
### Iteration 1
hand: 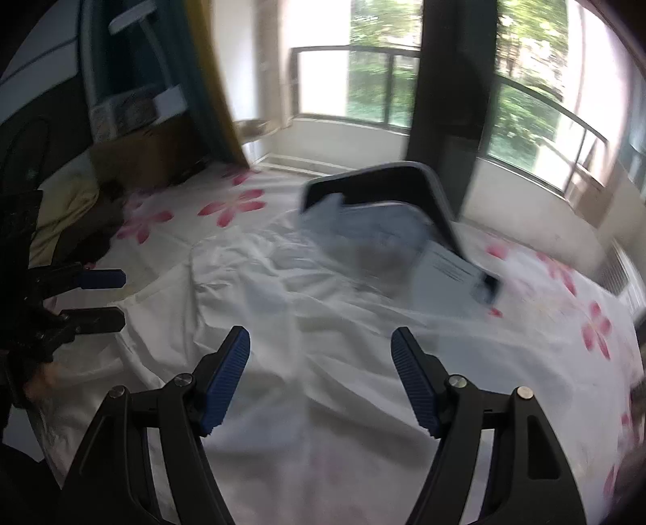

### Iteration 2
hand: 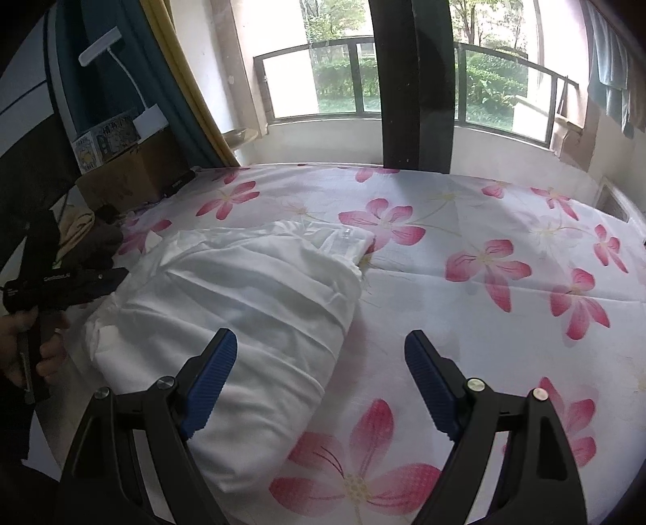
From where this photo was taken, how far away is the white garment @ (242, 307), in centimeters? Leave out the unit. 16.0
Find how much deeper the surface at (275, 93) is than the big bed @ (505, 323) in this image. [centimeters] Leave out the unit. 141.0
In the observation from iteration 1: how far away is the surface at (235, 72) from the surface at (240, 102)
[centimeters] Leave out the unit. 23.9
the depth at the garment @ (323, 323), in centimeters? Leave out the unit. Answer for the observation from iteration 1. 22.2
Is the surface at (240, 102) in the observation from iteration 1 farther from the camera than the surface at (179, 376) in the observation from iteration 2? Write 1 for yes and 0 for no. 1
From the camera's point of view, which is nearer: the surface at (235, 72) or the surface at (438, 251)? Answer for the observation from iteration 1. surface at (438, 251)
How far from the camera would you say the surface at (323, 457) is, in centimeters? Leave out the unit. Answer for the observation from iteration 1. 14.3
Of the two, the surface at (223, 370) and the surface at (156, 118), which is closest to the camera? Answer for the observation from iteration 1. surface at (223, 370)
